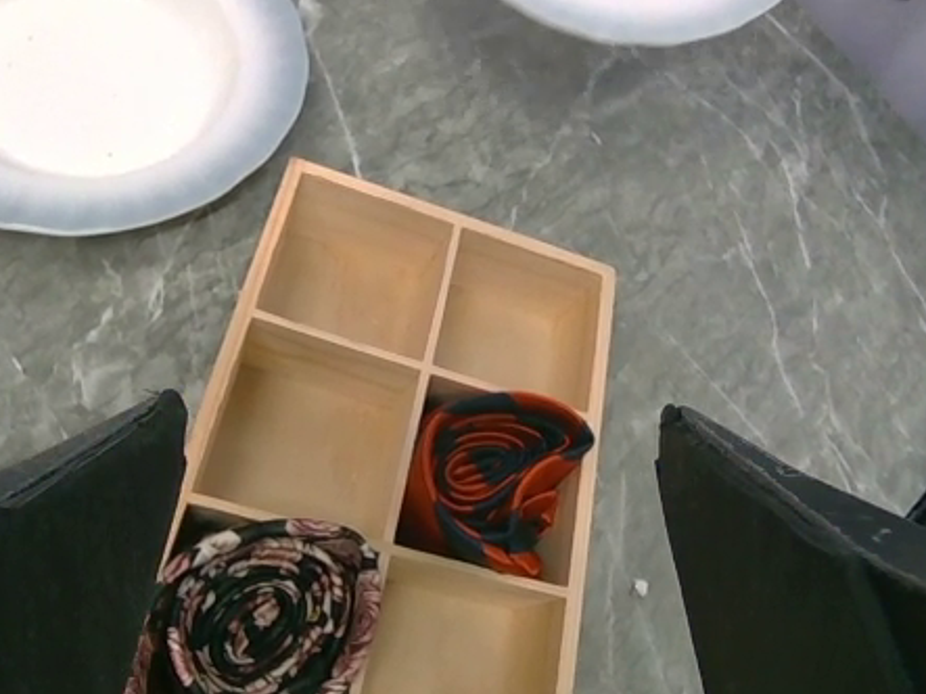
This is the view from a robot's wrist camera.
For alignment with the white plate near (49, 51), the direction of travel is left.
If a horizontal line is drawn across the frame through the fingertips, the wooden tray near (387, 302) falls above it.
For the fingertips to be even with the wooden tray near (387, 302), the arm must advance 18.2 cm.
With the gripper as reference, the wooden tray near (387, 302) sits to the left.
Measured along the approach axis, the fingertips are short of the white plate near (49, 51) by 25.7 cm.
